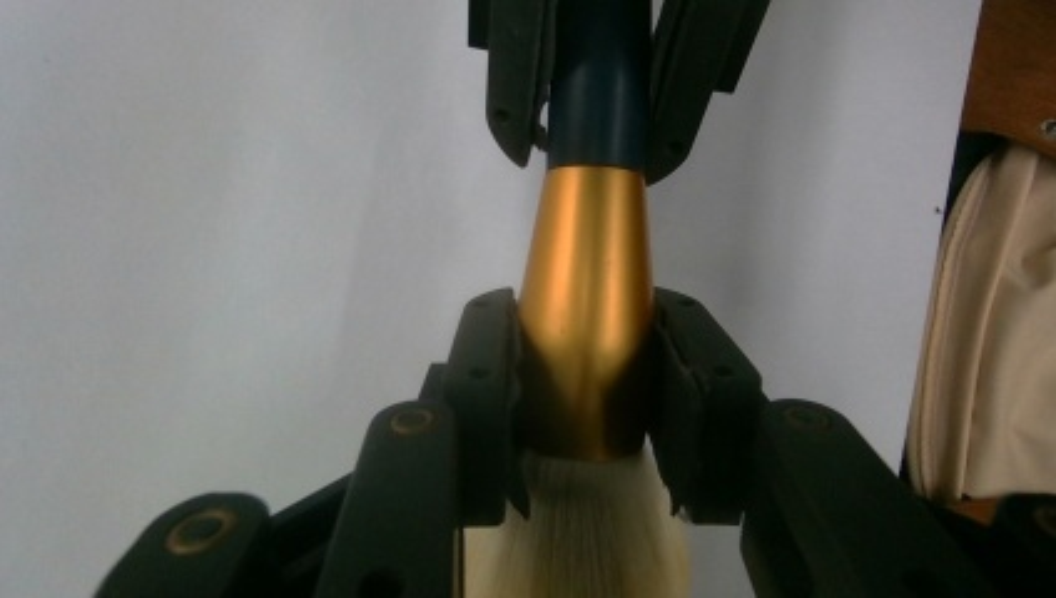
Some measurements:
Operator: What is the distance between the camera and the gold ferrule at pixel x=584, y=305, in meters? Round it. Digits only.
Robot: 0.08
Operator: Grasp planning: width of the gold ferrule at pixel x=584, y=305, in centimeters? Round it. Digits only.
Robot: 2
